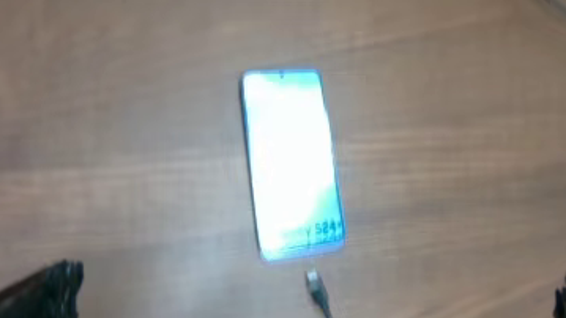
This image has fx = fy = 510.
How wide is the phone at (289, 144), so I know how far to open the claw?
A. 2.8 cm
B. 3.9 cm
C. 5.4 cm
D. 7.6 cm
D
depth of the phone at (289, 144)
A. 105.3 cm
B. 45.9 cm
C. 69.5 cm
B
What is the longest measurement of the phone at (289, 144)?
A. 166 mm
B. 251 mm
A
